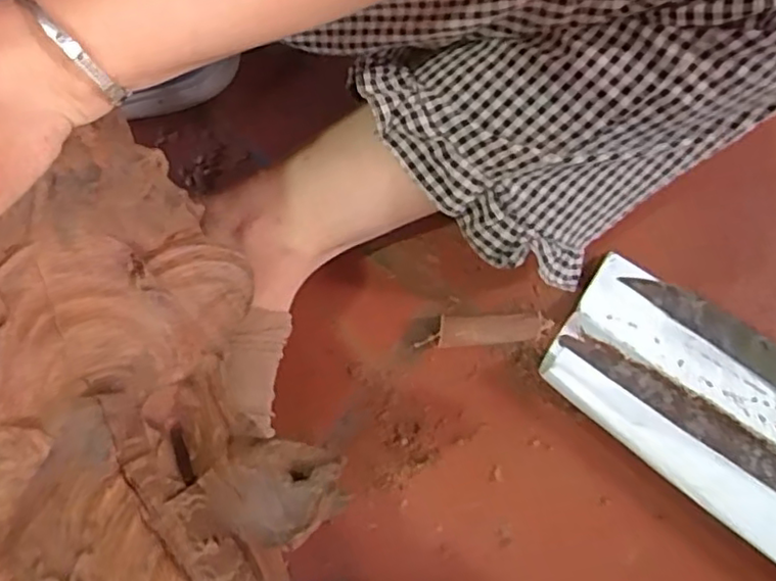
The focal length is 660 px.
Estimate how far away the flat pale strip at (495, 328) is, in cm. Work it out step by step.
Opposite edges: (437, 331), (552, 327)
Real span ≈ 7.5 cm
Apparent span = √((552 − 437)² + (331 − 327)²) = 115 px
Depth = focal length × real span ÷ apparent span = 660 × 7.5 ÷ 115 = 43.0 cm
